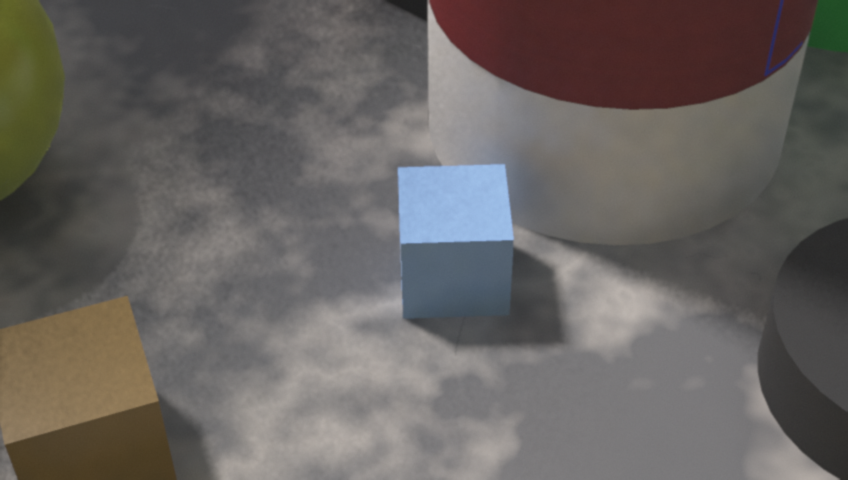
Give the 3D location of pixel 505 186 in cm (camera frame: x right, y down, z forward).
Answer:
(1.7, -1.1, 29.1)

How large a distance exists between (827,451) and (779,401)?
0.014 meters

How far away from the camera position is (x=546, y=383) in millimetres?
283

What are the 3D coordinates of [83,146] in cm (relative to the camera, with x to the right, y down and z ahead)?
(-8.4, -2.3, 33.6)

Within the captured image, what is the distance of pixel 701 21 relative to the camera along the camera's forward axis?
268 millimetres

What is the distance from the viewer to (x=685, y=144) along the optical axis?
0.291 m

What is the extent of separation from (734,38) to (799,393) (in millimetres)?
72

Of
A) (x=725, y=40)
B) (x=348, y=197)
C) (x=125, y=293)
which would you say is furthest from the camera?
(x=348, y=197)

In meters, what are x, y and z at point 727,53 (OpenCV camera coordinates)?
(0.062, -0.038, 0.277)

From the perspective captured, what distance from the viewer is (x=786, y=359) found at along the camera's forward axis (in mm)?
265

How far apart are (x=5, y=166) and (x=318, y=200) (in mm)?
71

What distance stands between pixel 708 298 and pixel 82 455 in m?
0.137

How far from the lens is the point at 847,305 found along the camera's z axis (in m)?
0.272

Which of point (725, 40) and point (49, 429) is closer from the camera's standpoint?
point (49, 429)

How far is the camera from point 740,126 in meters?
0.295

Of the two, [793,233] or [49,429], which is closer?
[49,429]

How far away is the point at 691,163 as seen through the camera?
29.6 cm

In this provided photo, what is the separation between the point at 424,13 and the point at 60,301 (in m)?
0.130

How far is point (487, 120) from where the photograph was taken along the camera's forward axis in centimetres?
30.1

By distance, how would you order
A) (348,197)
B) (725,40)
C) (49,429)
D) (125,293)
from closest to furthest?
(49,429)
(725,40)
(125,293)
(348,197)

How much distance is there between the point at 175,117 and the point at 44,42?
0.167ft

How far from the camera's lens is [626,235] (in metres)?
0.309

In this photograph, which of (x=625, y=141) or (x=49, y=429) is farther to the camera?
(x=625, y=141)
